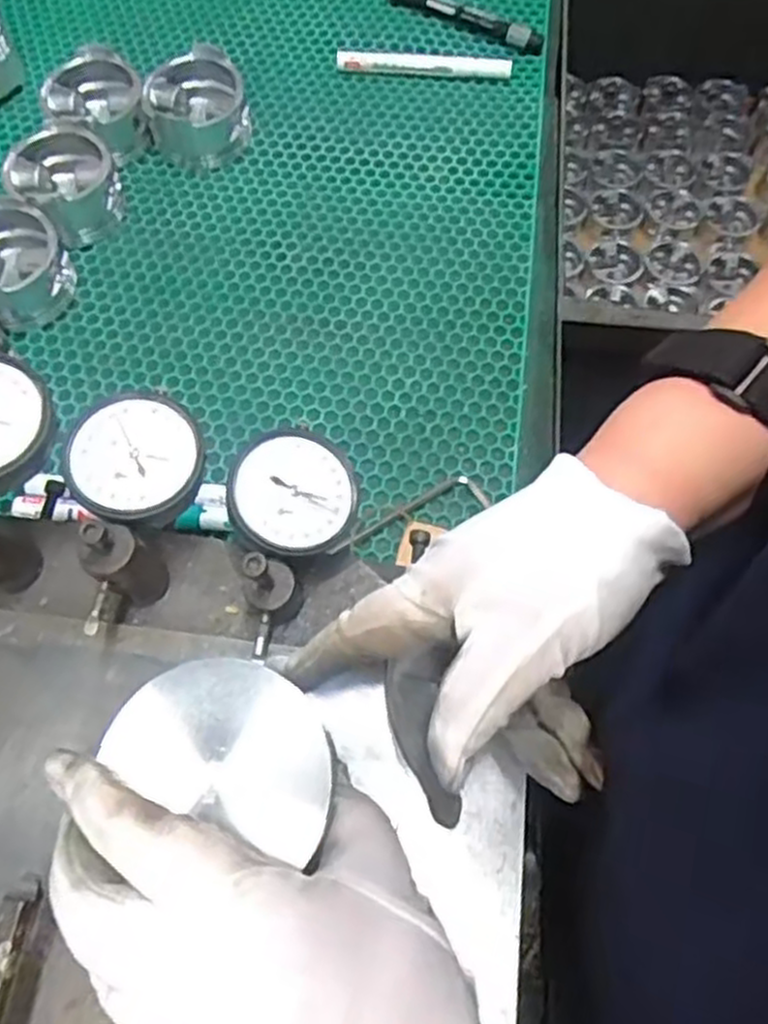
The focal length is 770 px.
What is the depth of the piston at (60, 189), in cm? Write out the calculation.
Opposite edges: (23, 139), (116, 227)
True size ~ 9.7 cm
Apparent size = sqrt((116 - 23)**2 + (227 - 139)**2) = 128 px
Depth = focal length * true size / apparent size = 770 * 9.7 / 128 = 58.4 cm
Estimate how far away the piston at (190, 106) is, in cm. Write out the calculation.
Opposite edges: (198, 43), (198, 170)
True size ~ 10.2 cm
Apparent size = 170 - 43 = 127 px
Depth = focal length * true size / apparent size = 770 * 10.2 / 127 = 61.8 cm
